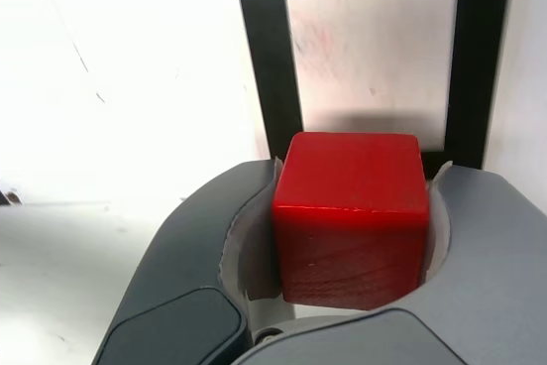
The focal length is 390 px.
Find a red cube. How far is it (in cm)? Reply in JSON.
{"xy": [351, 211], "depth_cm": 9.7}
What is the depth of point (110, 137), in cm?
19.6
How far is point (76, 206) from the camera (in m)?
0.229
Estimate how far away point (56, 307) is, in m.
0.296
